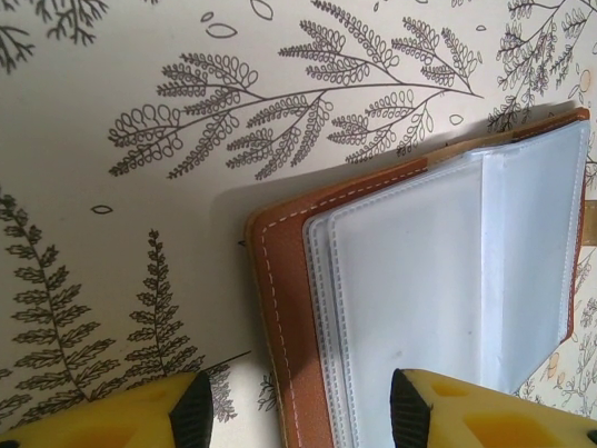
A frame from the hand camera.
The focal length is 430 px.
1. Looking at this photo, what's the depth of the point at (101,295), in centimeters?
7.7
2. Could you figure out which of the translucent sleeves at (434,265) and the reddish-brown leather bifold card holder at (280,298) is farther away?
translucent sleeves
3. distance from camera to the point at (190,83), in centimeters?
8.0
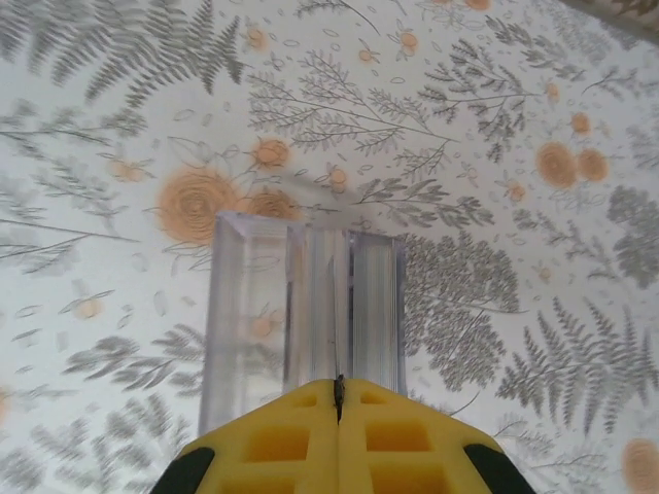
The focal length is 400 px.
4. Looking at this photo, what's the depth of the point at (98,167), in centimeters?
21.9
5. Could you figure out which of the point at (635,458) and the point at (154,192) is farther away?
point at (635,458)
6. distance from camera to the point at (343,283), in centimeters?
24.2
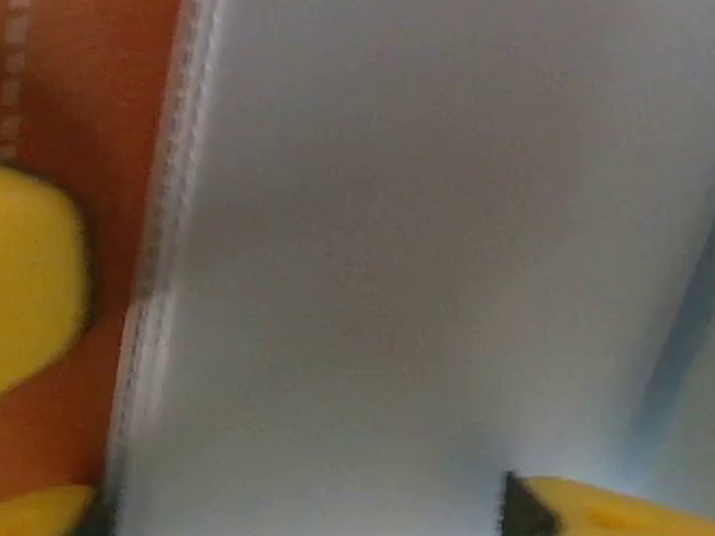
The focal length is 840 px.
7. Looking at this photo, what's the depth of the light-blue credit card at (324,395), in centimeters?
9.0
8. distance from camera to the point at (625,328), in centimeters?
10.2
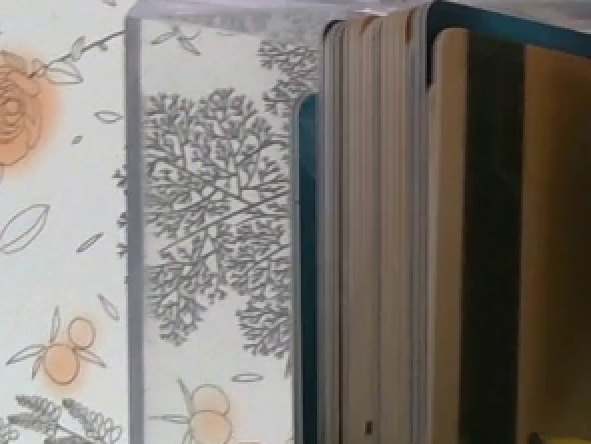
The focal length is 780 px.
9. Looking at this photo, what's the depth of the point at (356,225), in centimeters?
9.4
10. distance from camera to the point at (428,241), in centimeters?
8.6
